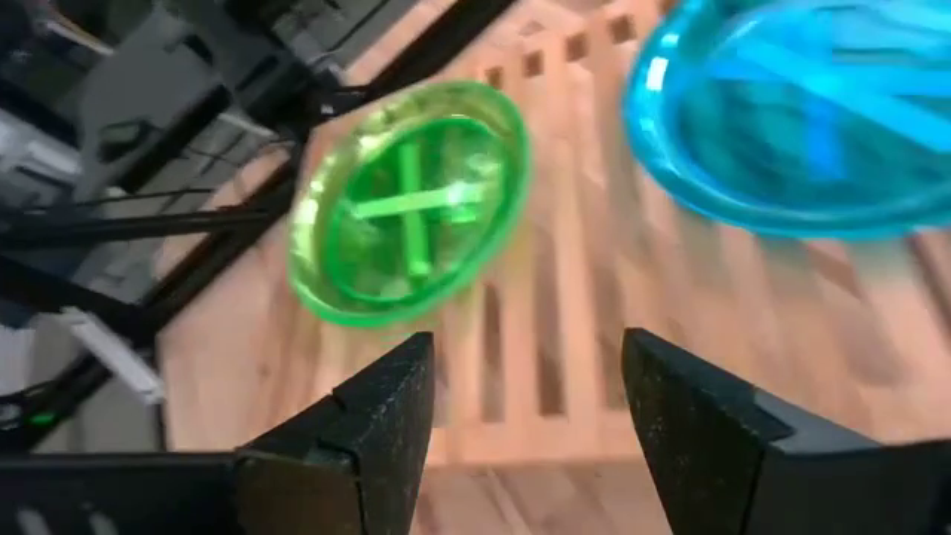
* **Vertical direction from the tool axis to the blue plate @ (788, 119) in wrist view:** up
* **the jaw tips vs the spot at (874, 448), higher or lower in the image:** higher
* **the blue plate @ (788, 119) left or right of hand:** right
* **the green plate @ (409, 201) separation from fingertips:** 19.4 centimeters
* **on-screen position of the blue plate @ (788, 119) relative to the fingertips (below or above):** above
